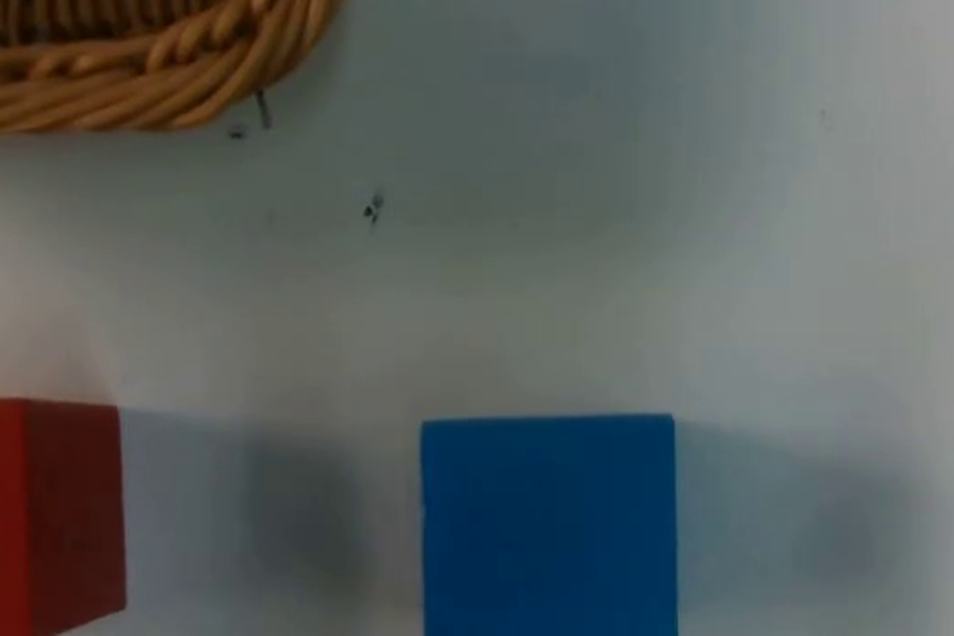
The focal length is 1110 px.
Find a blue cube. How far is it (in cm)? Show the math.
Location: (547, 510)
Opposite edges: (425, 543), (676, 539)
Span in the image = sqrt((676 - 425)^2 + (543 - 539)^2) = 251 px
True span ≈ 4.9 cm
Depth = focal length * true span / span in the image = 1110 * 4.9 / 251 = 21.7 cm
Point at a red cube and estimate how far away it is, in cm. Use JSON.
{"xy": [15, 477], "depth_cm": 22.1}
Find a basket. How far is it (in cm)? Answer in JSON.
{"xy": [170, 72], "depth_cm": 20.4}
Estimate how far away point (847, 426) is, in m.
0.263
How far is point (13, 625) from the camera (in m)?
0.221
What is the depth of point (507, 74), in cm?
26.8
